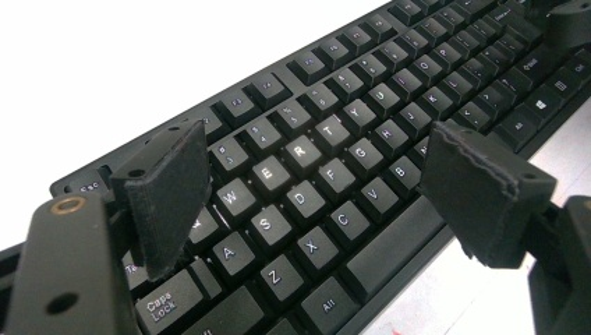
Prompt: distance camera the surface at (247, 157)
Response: 140 millimeters

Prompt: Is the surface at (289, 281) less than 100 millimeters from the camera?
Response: no

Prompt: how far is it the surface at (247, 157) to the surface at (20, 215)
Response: 109 millimeters

